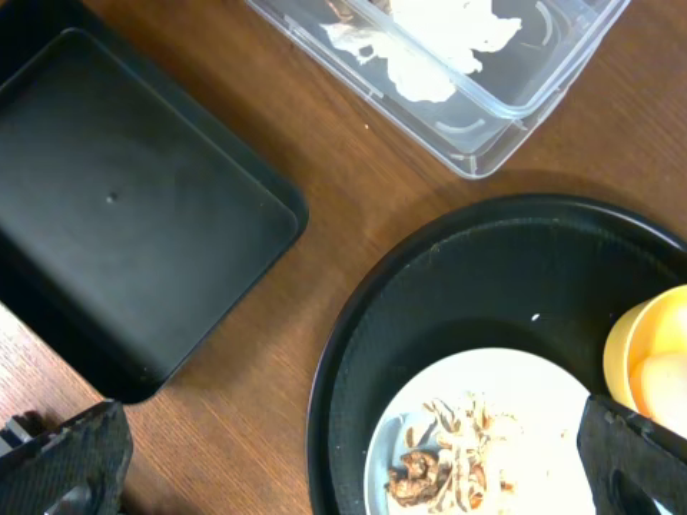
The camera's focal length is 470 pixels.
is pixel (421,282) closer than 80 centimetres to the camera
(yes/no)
yes
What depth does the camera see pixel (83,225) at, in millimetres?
354 millimetres
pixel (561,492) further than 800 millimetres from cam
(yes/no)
no
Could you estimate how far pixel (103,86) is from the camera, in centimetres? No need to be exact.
37 centimetres
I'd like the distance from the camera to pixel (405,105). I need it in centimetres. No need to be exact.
37 centimetres
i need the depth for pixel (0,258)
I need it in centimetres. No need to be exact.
35 centimetres
